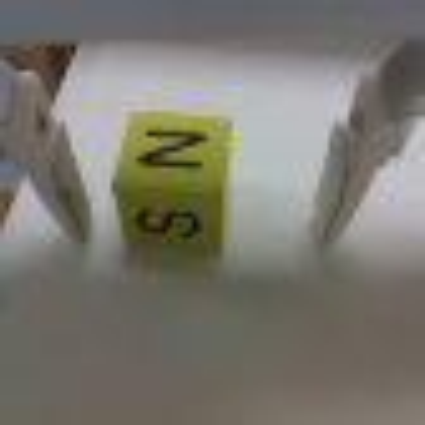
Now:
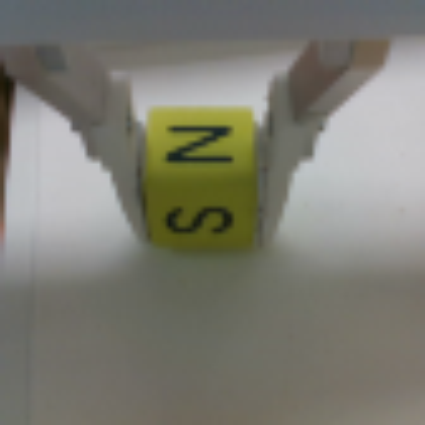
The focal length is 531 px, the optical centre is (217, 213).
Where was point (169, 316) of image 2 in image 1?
[149, 276]
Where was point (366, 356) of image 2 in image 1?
[323, 360]
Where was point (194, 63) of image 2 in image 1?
[248, 50]
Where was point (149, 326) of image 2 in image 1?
[128, 281]
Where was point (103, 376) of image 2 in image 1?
[73, 315]
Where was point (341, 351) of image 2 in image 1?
[300, 349]
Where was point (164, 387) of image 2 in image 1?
[124, 338]
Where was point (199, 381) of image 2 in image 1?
[157, 342]
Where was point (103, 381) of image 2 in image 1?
[72, 319]
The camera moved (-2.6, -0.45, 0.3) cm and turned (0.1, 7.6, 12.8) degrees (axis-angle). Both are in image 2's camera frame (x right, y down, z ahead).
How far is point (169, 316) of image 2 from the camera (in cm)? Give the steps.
In image 1: (149, 276)
Lens distortion: small
Without the rotation = (149, 276) rotated by (-0.1, -7.6, -12.8) degrees = (93, 300)
Shift in x = 93 - 169 = -76 px
Pixels from centre = 93 - 217 = -124 px
Depth = (focal length * move right - pixels from centre * move ahead) / shift = (531 * (-2.6) - (-124) * 0.3) / (-76) = (-1380.6 - (-37.2)) / (-76) = -1343.4 / (-76) = 17.7 cm
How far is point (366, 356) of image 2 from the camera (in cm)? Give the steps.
In image 1: (323, 360)
Lens distortion: small
Without the rotation = (323, 360) rotated by (-0.1, -7.6, -12.8) degrees = (281, 339)
Shift in x = 281 - 366 = -85 px
Pixels from centre = 281 - 217 = 64 px
Depth = (focal length * move right - pixels from centre * move ahead) / shift = (531 * (-2.6) - 64 * 0.3) / (-85) = (-1380.6 - 19.2) / (-85) = -1399.8 / (-85) = 16.5 cm
